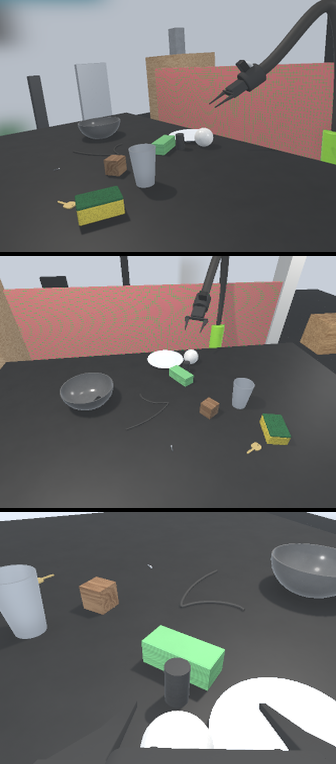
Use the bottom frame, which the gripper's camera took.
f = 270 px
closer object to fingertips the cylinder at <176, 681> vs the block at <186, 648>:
The cylinder
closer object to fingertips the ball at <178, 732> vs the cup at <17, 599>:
The ball
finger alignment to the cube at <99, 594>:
0.150 metres to the left, 0.076 metres up
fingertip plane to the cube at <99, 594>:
0.316 metres
